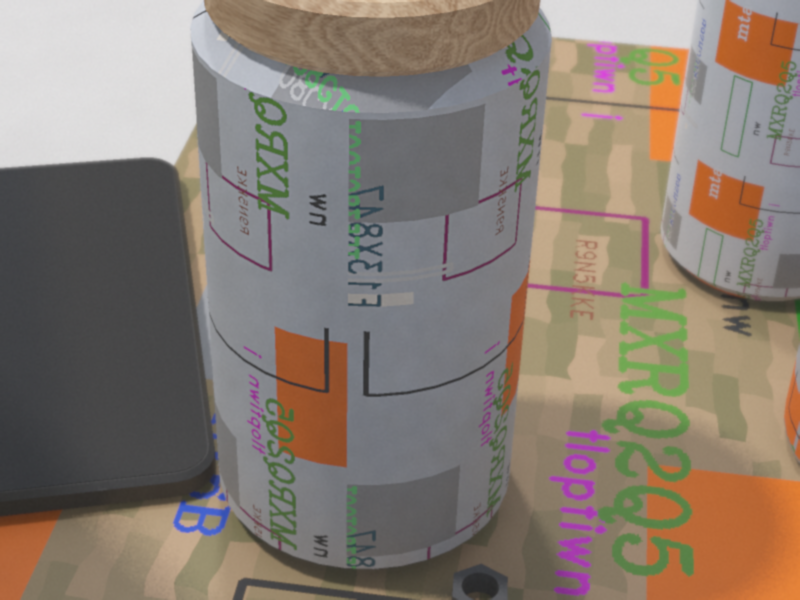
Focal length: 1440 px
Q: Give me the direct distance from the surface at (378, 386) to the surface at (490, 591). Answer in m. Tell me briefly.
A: 0.07 meters or so.
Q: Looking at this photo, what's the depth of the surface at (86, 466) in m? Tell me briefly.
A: 0.37 meters or so.
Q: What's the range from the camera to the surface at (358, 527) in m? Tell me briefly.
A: Approximately 0.34 meters.
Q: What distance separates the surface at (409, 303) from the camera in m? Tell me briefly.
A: Its depth is about 0.30 meters.
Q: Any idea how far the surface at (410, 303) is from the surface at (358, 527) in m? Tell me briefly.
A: I'd say 0.07 meters.
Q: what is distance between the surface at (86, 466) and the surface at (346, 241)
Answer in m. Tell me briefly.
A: Around 0.12 meters, point to point.
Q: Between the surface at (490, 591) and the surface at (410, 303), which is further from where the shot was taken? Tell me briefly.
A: The surface at (490, 591) is the farther one.
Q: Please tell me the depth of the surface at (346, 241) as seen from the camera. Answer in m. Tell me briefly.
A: Around 0.29 meters.
